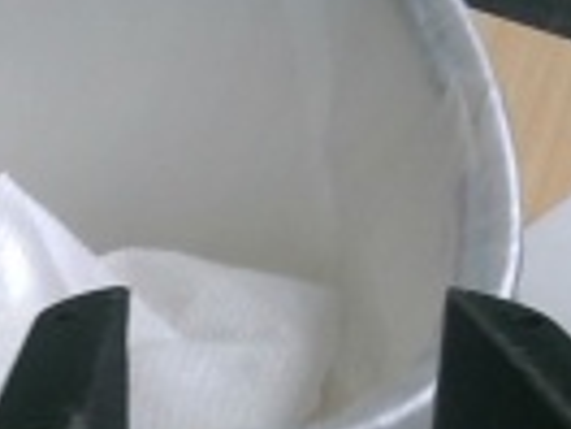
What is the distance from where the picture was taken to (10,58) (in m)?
0.286

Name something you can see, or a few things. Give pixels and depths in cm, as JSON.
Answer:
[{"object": "paper towel", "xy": [153, 322], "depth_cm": 28.3}, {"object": "pedal bin", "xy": [456, 153], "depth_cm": 22.0}]

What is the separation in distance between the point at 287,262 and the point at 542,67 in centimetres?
33.5

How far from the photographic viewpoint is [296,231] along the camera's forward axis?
31.6 cm

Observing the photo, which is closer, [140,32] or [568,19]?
[140,32]

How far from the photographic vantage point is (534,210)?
52.4 centimetres

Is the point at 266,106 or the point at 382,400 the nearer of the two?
the point at 382,400

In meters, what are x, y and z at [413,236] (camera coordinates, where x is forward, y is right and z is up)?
(0.250, 0.033, -0.006)

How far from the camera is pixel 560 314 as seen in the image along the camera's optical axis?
29.6 cm

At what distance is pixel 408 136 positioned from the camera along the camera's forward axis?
253 millimetres

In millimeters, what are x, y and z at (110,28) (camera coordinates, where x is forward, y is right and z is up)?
(285, -53, 55)

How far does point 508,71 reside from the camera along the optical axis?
592 millimetres

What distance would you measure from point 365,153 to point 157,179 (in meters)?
0.072

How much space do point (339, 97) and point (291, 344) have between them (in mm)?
74

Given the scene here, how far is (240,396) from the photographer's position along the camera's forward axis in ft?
0.858

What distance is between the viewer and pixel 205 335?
11.02 inches

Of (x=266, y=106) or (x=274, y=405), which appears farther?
(x=266, y=106)

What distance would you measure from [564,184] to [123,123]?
31.4cm
